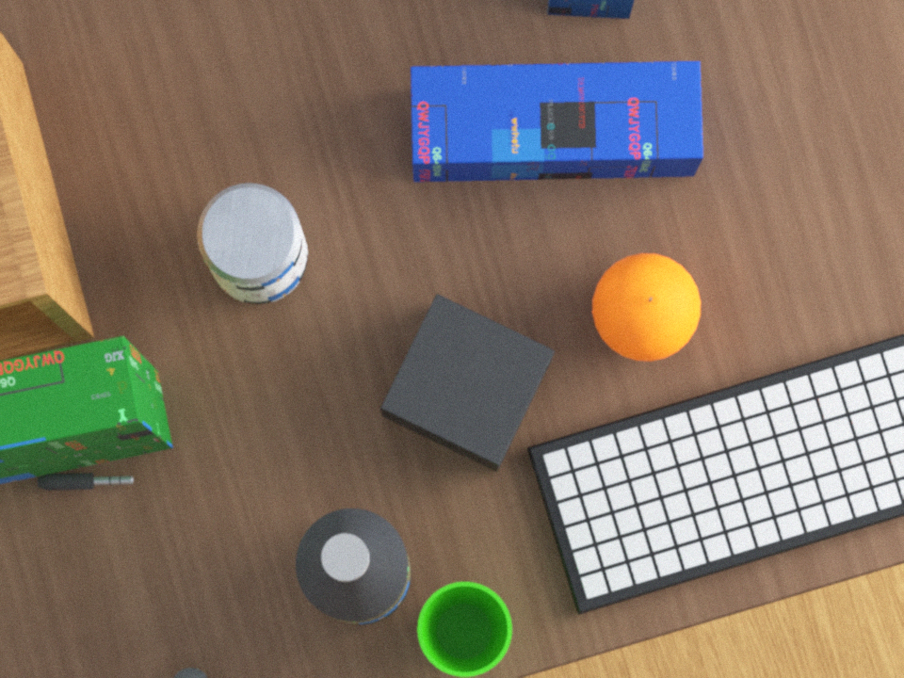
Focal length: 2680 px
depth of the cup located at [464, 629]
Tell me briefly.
About 1.99 m.
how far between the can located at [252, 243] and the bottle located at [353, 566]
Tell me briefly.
Close to 0.32 m.
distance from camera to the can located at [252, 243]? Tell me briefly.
Roughly 1.92 m from the viewpoint.
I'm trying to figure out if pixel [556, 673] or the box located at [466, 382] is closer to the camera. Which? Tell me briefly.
The box located at [466, 382] is in front.
